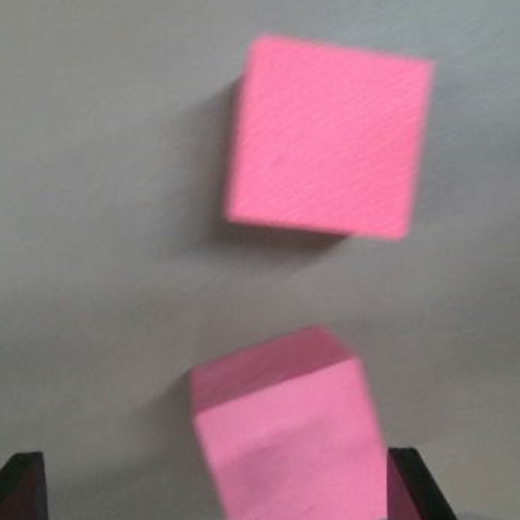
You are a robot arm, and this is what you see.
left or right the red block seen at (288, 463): Right
